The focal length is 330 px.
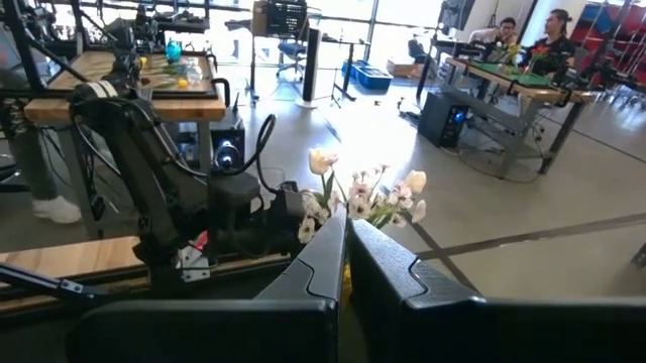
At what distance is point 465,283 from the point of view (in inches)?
74.69

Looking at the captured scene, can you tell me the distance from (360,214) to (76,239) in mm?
1826

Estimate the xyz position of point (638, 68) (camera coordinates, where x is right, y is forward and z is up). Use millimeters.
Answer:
(5045, 5174, 1750)

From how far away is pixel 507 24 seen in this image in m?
3.29

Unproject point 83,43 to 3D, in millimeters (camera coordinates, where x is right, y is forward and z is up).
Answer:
(-1451, 1982, 821)

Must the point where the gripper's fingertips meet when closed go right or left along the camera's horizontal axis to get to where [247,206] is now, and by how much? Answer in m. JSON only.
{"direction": "left", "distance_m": 0.113}

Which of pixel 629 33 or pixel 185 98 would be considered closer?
pixel 185 98

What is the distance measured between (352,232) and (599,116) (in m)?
6.56

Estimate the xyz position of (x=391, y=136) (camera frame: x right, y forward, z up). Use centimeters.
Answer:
(76.7, 359.8, 45.7)

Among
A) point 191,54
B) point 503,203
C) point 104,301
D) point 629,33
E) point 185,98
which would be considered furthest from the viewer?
point 629,33

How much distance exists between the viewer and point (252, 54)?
4110 mm

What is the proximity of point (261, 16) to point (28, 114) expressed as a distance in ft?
9.76

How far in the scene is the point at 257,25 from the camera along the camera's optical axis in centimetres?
379.1

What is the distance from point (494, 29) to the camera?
340.7cm

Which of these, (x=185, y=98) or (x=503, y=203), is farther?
(x=503, y=203)

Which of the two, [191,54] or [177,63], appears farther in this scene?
[191,54]

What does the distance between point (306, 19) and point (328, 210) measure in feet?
12.59

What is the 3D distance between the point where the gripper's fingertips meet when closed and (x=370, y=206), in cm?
45.8

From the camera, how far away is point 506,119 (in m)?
2.98

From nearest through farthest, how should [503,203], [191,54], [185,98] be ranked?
[185,98]
[191,54]
[503,203]

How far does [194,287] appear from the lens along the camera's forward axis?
2.179 ft

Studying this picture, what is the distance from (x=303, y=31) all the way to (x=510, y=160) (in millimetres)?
2710

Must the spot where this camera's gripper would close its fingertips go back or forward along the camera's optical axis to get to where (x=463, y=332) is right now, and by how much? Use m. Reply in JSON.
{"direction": "back", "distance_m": 0.068}

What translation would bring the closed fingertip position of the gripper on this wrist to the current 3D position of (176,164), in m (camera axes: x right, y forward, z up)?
(-0.232, 0.391, 0.039)

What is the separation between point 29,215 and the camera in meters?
1.85

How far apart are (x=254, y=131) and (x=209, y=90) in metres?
1.63

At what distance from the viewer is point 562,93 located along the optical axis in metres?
2.73
